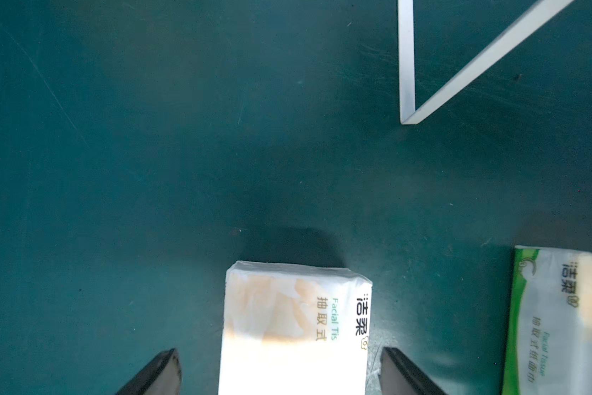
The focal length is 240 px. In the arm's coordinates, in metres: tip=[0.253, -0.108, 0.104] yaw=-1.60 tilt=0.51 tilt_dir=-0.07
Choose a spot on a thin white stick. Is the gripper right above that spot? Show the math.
Thin white stick: at (485, 60)
Going straight down, the gripper lands at: (277, 310)
Offset right in the image ≈ 0.098 m
Offset up in the image ≈ 0.118 m
Image right, in the arm's axes = (cos(yaw), sin(yaw)) = (cos(-1.60), sin(-1.60)) = (-0.029, -1.000)
Image up, in the arm's axes = (-sin(yaw), cos(yaw)) = (1.000, -0.029)
Move = offset right × image right + offset up × image up = 0.098 × (-0.029, -1.000) + 0.118 × (1.000, -0.029) = (0.115, -0.101) m
New position = tip + move = (0.253, -0.108) + (0.115, -0.101) = (0.368, -0.209) m
Distance to move = √(0.115² + (-0.101)²) = 0.153 m
Lined up (within 0.02 m)? 0.153 ≥ 0.02, so no
